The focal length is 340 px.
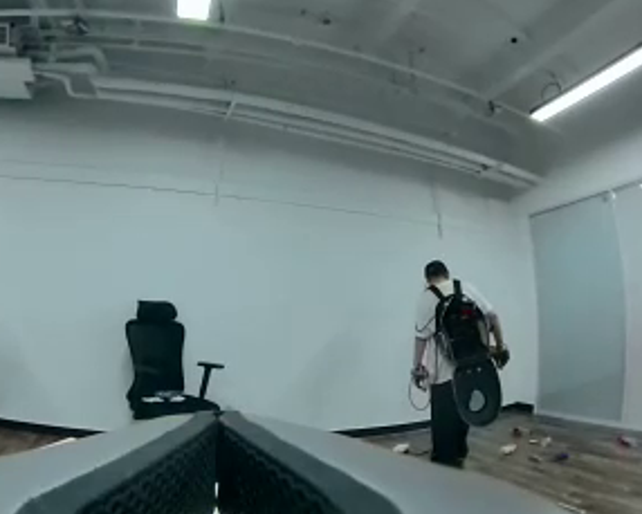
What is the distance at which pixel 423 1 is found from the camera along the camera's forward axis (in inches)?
103.30

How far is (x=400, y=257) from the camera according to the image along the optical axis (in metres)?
3.46

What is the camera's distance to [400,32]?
2.98 metres

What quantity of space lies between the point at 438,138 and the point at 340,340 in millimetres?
2404

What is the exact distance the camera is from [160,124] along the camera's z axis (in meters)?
2.59

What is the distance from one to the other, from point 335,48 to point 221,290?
2.02 metres

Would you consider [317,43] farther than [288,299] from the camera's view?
No

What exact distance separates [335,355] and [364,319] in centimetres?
43.1

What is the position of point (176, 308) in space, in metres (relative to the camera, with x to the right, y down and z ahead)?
(-1.090, 0.410, 2.415)

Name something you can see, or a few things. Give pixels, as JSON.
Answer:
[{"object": "person", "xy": [452, 353]}]

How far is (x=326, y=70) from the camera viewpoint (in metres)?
2.81

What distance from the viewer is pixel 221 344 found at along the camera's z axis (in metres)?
2.57

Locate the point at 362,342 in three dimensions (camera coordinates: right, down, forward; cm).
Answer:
(39.1, 77.2, 313.8)

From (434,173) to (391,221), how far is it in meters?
0.92

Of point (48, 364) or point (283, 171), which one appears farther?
point (283, 171)

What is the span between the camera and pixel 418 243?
3.59 metres

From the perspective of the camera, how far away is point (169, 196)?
2.54 metres

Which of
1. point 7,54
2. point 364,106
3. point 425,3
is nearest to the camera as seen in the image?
point 7,54
